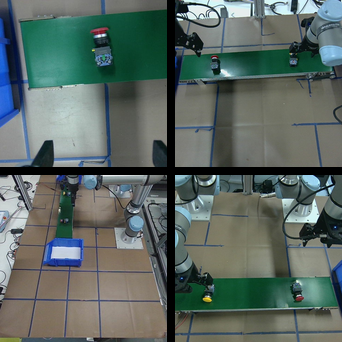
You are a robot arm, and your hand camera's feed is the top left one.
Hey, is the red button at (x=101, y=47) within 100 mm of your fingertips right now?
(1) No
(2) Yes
(1)

